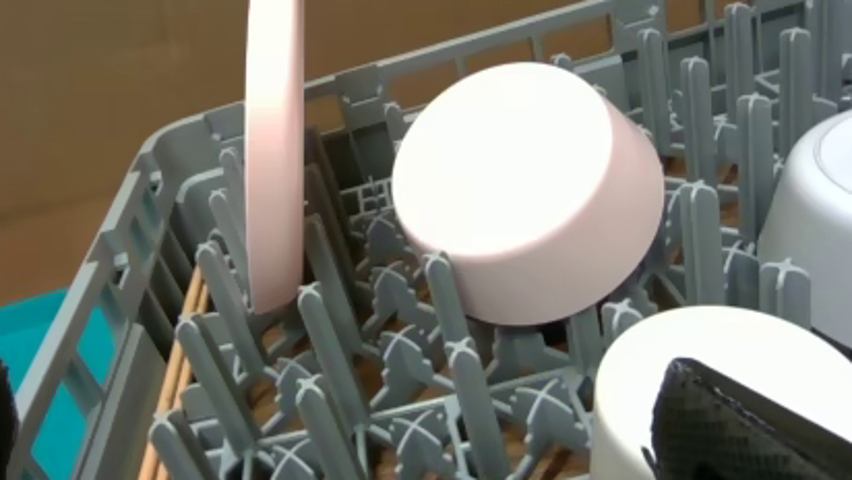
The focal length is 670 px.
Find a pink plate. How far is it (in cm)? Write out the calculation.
Position in the image: (276, 42)
Endpoints: (247, 133), (302, 133)
Size in pixels = 302 - 247 = 55 px
Actual size ≈ 2.3 cm
Depth = focal length × actual size / size in pixels = 670 × 2.3 / 55 = 28.0 cm
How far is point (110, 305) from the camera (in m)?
0.33
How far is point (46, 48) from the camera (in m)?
0.60
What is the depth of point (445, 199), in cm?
28.1
